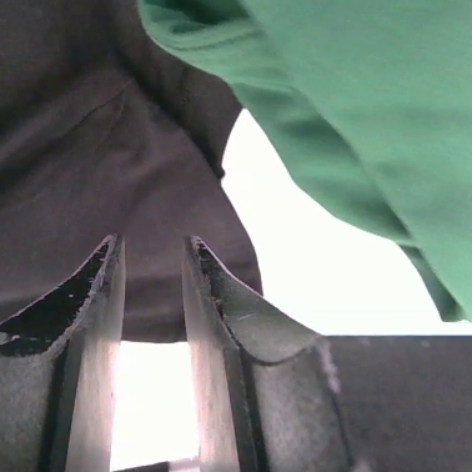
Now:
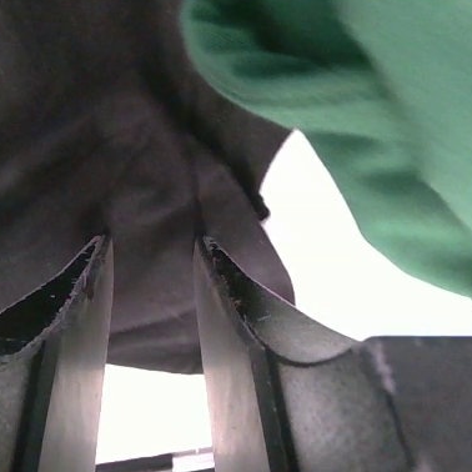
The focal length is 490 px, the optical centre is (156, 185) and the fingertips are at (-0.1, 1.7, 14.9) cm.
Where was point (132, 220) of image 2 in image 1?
[115, 178]
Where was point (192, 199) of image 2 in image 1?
[161, 159]
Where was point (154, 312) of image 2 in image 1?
[135, 265]
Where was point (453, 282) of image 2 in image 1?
[370, 222]
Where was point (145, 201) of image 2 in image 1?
[124, 161]
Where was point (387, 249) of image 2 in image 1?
[313, 191]
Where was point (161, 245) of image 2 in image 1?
[139, 200]
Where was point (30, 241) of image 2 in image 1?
[34, 192]
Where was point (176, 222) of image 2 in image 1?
[150, 180]
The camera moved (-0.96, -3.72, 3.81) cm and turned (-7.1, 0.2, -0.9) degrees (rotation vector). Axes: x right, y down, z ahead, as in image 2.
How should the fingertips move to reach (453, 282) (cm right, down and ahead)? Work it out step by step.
In image 1: (370, 222)
Lens distortion: small
Without the rotation = (370, 222) rotated by (7.1, -0.2, 0.9) degrees = (367, 165)
Shift in y = 165 - 282 = -117 px
Pixels from centre = 165 - 185 = -20 px
Depth = (focal length × move down - pixels from centre × move ahead) / shift = (490 × (-3.72) - (-20) × 3.81) / (-117) = (-1822.8 - (-76.2)) / (-117) = -1746.6 / (-117) = 14.9 cm
Right of the camera ≈ 9.2 cm
Down from the camera ≈ 3.0 cm
Offset = (right, down, depth) - fingertips = (9.2, 3.0, 14.9) - (-0.1, 1.7, 14.9) = (9.3, 1.3, 0.0) cm
Between the fingers? no
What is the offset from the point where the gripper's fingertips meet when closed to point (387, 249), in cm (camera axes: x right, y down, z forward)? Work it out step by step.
In image 1: (313, 191)
Lens distortion: small
Without the rotation = (313, 191) rotated by (7.1, -0.2, 0.9) degrees = (312, 133)
Shift in y = 133 - 249 = -116 px
Pixels from centre = 133 - 185 = -52 px
Depth = (focal length × move down - pixels from centre × move ahead) / shift = (490 × (-3.72) - (-52) × 3.81) / (-116) = (-1822.8 - (-198.12)) / (-116) = -1624.68 / (-116) = 14.0 cm
Right of the camera = (x - centre x) × depth / focal length = (387 - 156) × 14.0 / 490 = 6.6 cm
Down from the camera = (y - centre y) × depth / focal length = (249 - 185) × 14.0 / 490 = 1.8 cm
Offset = (right, down, depth) - fingertips = (6.6, 1.8, 14.0) - (-0.1, 1.7, 14.9) = (6.7, 0.1, -0.9) cm
Between the fingers? no
